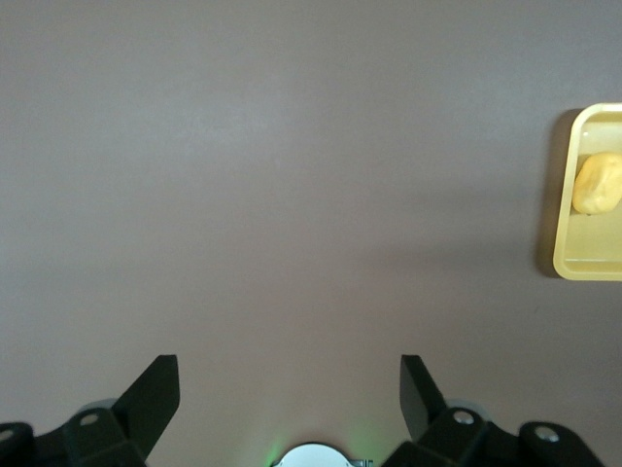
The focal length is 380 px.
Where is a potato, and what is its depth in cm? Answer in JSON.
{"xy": [597, 183], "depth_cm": 53.8}
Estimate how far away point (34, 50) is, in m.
0.59
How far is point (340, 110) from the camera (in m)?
0.58
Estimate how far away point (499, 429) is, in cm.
10.7
